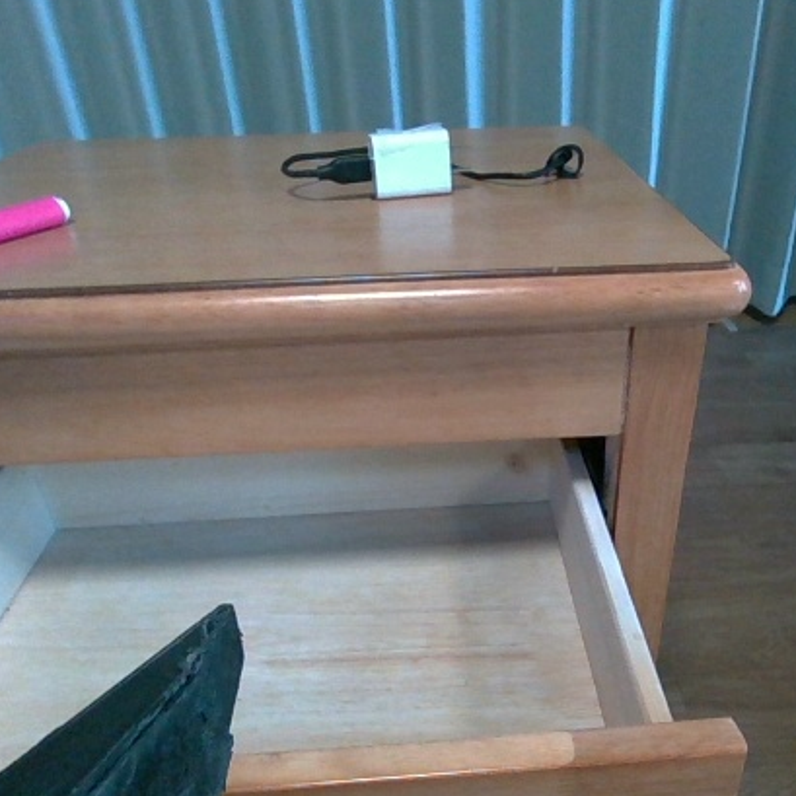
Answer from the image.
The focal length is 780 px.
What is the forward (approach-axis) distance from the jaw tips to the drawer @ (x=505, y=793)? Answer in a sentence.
Projected onto the approach axis, the distance from the fingertips to the drawer @ (x=505, y=793) comes to 82 millimeters.
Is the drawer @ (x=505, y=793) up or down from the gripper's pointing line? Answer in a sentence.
For pointing at the drawer @ (x=505, y=793), the required vertical shift in gripper coordinates is down.
